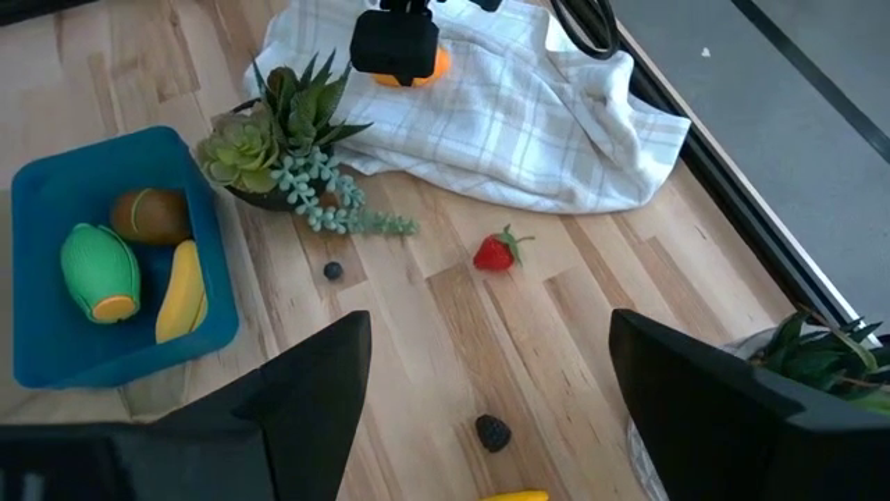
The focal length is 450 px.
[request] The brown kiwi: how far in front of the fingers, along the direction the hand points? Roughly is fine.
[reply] The fingertips would draw level with the brown kiwi after a forward move of 25 cm.
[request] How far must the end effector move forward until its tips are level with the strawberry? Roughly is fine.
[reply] In the gripper's forward direction, the gap from the tips to the strawberry measures 26 cm.
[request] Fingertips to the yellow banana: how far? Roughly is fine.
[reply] From the end effector fingertips to the yellow banana it is 33 cm.
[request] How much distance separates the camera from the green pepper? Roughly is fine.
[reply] Looking through the camera, the green pepper is about 34 cm away.
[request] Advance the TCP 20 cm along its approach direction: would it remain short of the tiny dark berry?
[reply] Yes
